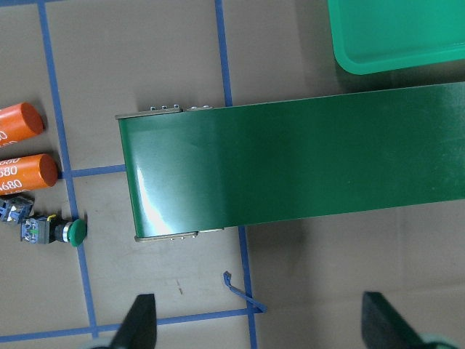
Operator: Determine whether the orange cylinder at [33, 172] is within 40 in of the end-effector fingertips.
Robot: yep
